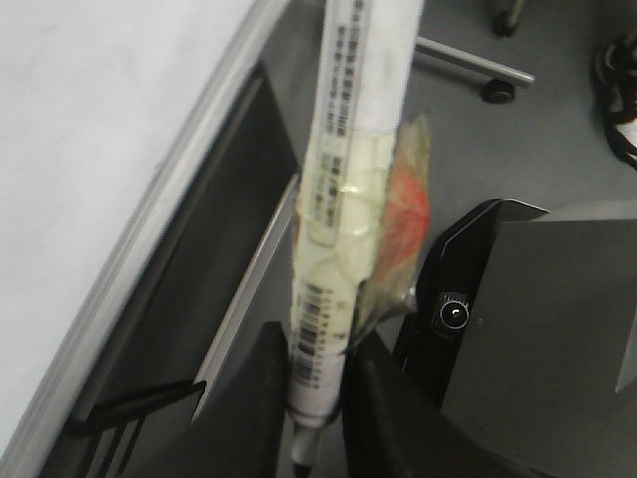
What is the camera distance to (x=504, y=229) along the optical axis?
2.814 feet

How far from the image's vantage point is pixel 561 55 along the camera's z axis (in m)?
1.17

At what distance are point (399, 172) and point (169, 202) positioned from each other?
0.642 feet

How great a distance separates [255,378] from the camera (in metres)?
0.09

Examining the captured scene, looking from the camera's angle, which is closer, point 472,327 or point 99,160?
point 99,160

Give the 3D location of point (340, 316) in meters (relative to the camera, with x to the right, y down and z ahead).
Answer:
(0.004, 0.018, 0.093)

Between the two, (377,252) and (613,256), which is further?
(613,256)

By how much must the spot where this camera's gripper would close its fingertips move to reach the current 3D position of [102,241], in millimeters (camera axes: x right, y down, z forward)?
(-109, -22, 133)

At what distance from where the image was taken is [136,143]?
251mm

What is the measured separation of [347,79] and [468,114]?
1.14 meters

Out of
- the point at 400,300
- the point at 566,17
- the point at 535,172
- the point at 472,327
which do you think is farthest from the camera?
the point at 566,17

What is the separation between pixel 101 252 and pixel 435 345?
745mm

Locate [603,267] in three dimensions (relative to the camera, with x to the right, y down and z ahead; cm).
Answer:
(32.6, 5.5, 56.7)

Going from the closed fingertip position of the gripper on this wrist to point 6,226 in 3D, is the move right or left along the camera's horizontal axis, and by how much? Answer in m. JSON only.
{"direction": "left", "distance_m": 0.137}

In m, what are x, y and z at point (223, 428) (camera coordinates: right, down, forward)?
(-0.014, 0.030, 0.071)

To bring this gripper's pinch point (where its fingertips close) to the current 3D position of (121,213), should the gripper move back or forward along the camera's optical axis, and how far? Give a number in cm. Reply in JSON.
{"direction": "forward", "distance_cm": 13.6}

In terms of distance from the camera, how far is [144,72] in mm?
245

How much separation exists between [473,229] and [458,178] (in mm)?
195

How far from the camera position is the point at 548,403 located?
1.879ft

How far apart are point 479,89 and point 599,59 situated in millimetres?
279

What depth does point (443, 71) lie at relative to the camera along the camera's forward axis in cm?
117.1

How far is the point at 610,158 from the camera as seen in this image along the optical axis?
1112 millimetres

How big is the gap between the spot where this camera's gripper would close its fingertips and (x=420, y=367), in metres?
0.84

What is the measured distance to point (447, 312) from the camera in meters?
0.86

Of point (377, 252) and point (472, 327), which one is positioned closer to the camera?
point (377, 252)

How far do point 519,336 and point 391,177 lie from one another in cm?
66.5

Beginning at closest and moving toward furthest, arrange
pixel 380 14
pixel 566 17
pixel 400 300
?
pixel 380 14 → pixel 400 300 → pixel 566 17
